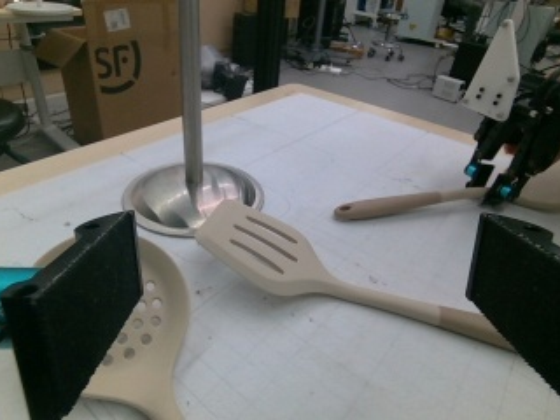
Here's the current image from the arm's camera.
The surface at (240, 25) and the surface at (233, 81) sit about 920 millimeters from each other.
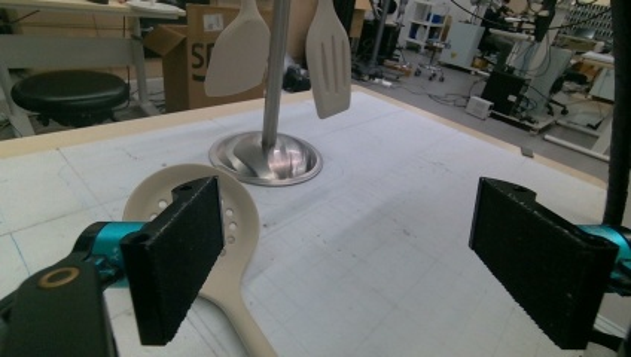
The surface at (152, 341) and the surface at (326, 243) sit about 245 millimeters from each other.
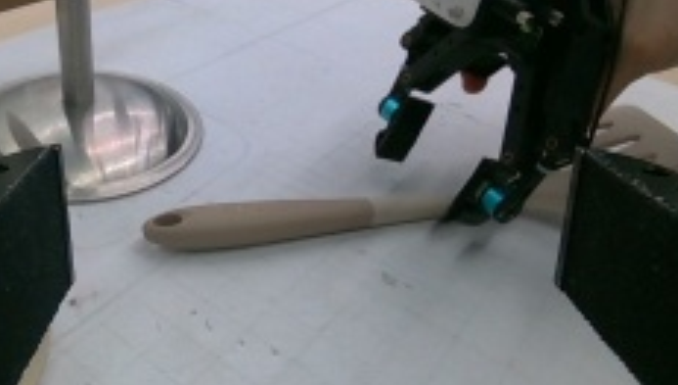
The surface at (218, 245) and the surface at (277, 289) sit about 34 millimeters from each other.
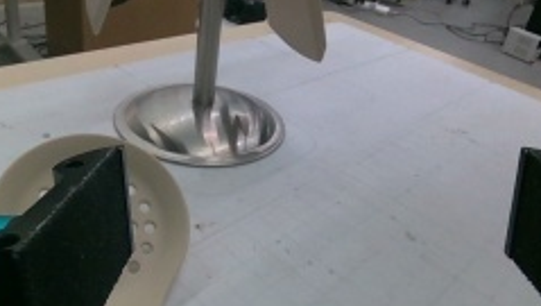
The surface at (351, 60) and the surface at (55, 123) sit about 378 millimeters from each other.
